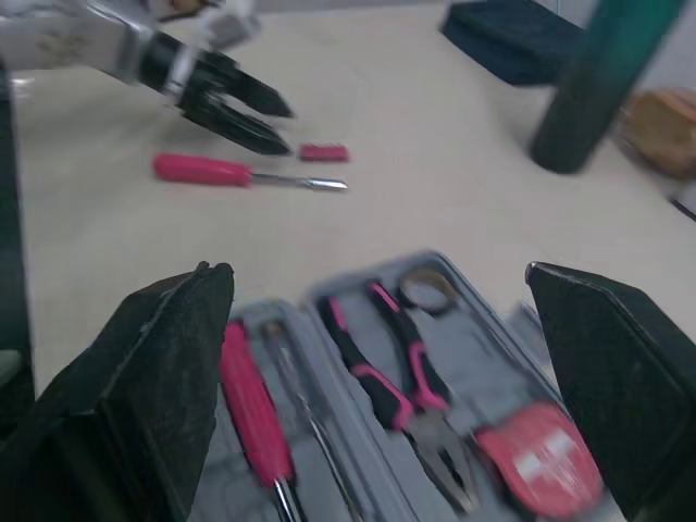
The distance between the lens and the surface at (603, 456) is 0.072 m.
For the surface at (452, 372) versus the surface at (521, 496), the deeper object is the surface at (452, 372).
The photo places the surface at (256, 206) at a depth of 0.367 m.
